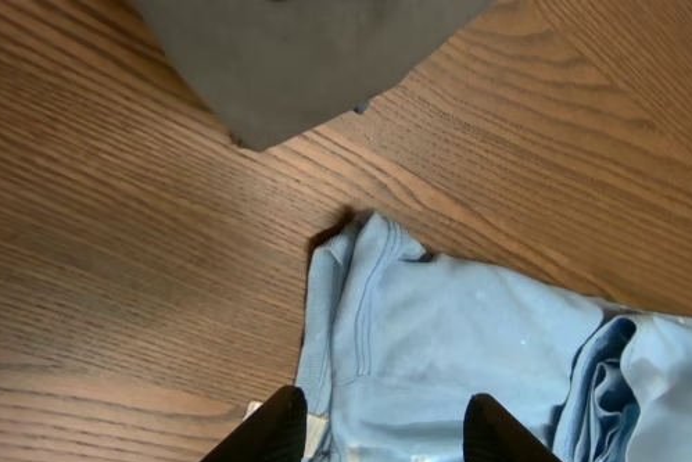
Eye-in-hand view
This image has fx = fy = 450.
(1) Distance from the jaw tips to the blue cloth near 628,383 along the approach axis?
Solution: It's 8 in.
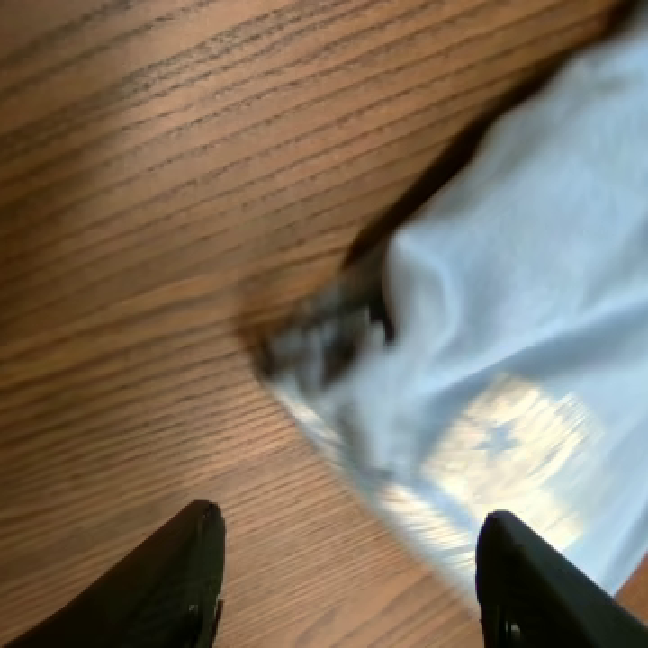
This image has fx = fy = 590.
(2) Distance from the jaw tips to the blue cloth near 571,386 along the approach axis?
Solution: It's 6 in.
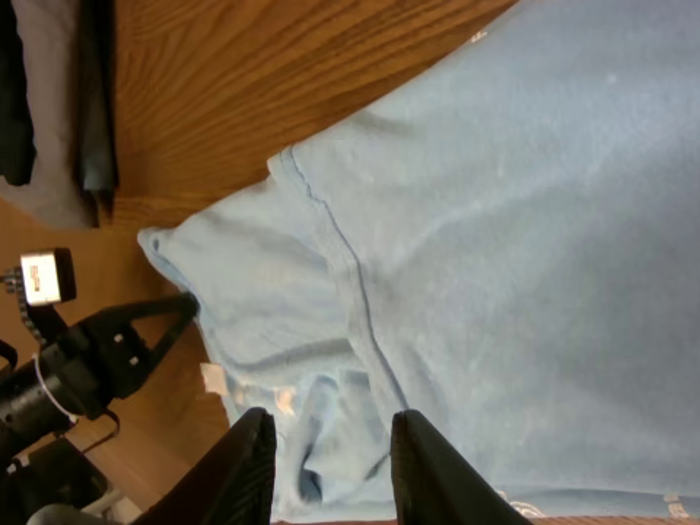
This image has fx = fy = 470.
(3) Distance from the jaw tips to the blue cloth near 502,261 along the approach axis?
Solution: It's 5 in.
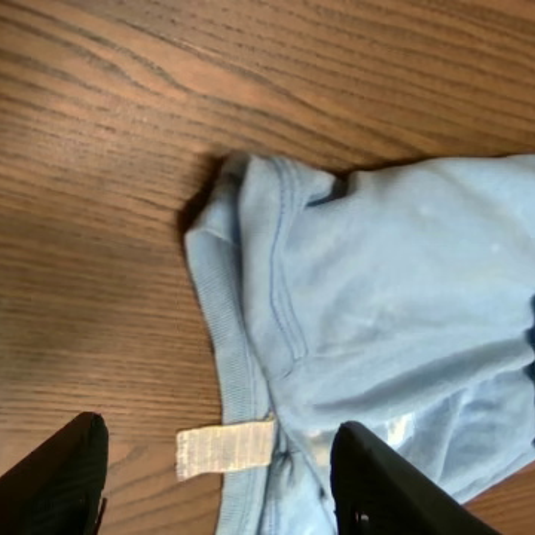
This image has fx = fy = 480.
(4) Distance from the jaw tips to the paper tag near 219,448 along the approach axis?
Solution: It's 4 in.
